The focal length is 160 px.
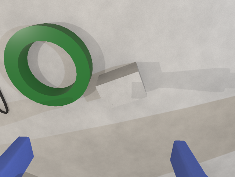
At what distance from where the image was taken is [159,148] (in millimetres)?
307

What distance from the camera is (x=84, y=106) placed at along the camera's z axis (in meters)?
0.27

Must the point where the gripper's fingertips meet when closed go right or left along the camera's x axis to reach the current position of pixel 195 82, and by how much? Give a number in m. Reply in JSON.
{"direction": "right", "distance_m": 0.127}

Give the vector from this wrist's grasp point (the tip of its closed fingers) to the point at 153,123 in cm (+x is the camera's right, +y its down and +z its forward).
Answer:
(7.4, 1.6, 16.1)

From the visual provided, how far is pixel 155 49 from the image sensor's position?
0.22 metres

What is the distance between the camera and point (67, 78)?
0.809 ft

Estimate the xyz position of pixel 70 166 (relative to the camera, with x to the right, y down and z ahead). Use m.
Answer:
(-0.096, 0.160, 0.337)

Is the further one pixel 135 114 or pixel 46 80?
pixel 135 114

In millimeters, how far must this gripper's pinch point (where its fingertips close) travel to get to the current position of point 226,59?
212

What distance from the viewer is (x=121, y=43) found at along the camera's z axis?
22.1 centimetres

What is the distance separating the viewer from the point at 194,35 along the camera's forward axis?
21.4 centimetres

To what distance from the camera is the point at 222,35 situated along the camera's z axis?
213mm

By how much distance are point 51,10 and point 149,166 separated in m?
0.32

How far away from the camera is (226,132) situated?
28.7 cm

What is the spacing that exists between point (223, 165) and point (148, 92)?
22.6 centimetres

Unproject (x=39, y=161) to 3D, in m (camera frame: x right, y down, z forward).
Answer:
(-0.158, 0.146, 0.331)

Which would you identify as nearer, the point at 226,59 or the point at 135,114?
the point at 226,59

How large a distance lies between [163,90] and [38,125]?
22.0 centimetres

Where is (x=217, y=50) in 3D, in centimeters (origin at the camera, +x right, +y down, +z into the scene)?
(13.5, -5.1, 22.2)

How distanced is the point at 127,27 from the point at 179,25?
0.07 m

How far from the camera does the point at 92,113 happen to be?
275mm

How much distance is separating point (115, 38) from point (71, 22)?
5.9cm

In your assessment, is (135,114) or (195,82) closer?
(195,82)

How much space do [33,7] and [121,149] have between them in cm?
26.6
